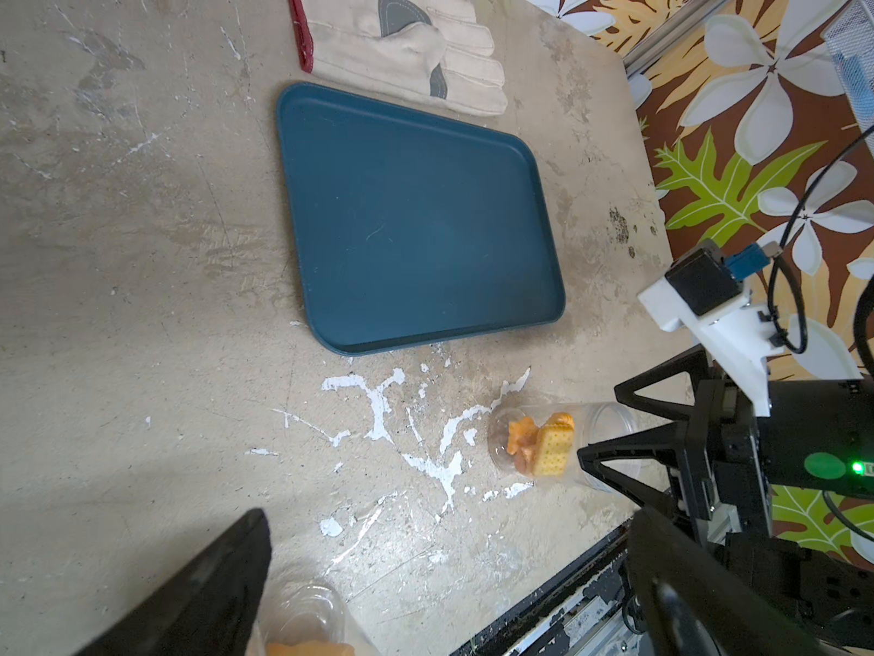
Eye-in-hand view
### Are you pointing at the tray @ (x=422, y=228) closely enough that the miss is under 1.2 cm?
Nope.

